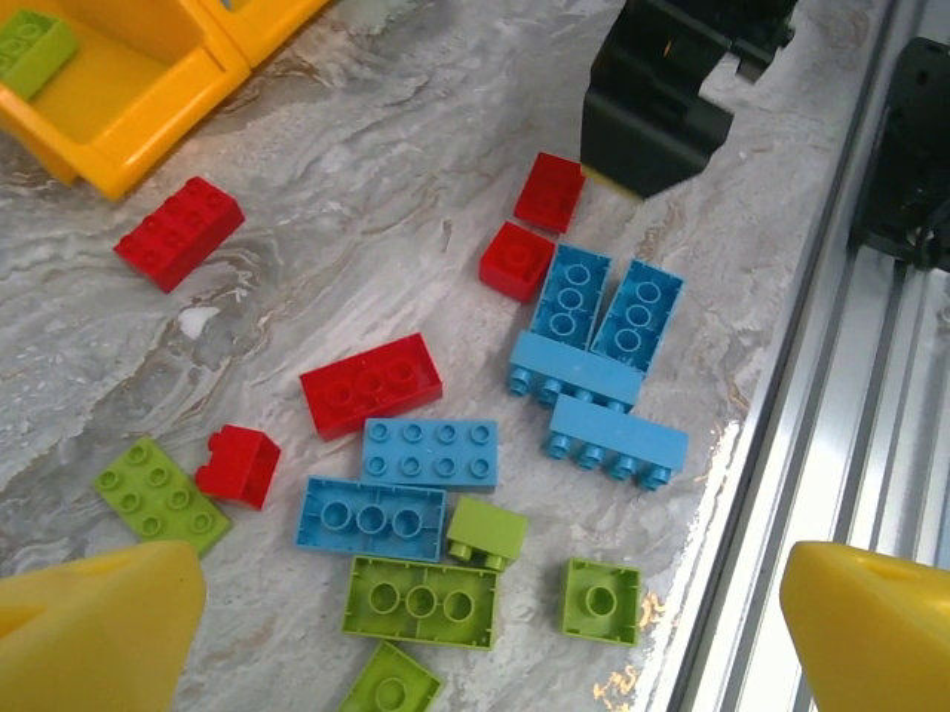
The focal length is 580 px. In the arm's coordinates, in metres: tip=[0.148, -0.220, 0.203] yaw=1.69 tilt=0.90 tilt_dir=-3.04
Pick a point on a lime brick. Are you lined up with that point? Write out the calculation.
Lime brick: at (394, 681)
Where the gripper would land if lowered straight down: (482, 615)
Gap right in the picture ~ -0.037 m
Gap up in the picture ~ -0.027 m
Picture right, in the arm's axes = (cos(yaw), sin(yaw)) = (cos(1.69), sin(1.69)) = (-0.119, 0.993)
Picture up, in the arm's axes = (-sin(yaw), cos(yaw)) = (-0.993, -0.119)
Move = gap right * picture right + gap up * picture up = -0.037 * (-0.119, 0.993) + (-0.027) * (-0.993, -0.119) = (0.031, -0.034) m
New position = tip + move = (0.148, -0.220) + (0.031, -0.034) = (0.179, -0.254) m
Distance to move = sqrt(0.031**2 + (-0.034)**2) = 0.046 m
Lined up (within 0.02 m)? 0.046 >= 0.02, so no
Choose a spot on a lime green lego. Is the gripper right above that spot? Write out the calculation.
Lime green lego: at (143, 485)
Where the gripper would land if lowered straight down: (482, 615)
Gap right in the picture ~ -0.161 m
Gap up in the picture ~ 0.053 m
Picture right, in the arm's axes = (cos(yaw), sin(yaw)) = (cos(1.69), sin(1.69)) = (-0.119, 0.993)
Picture up, in the arm's axes = (-sin(yaw), cos(yaw)) = (-0.993, -0.119)
Move = gap right * picture right + gap up * picture up = -0.161 * (-0.119, 0.993) + 0.053 * (-0.993, -0.119) = (-0.033, -0.166) m
New position = tip + move = (0.148, -0.220) + (-0.033, -0.166) = (0.115, -0.386) m
Distance to move = sqrt((-0.033)**2 + (-0.166)**2) = 0.169 m
Lined up (within 0.02 m)? 0.169 >= 0.02, so no
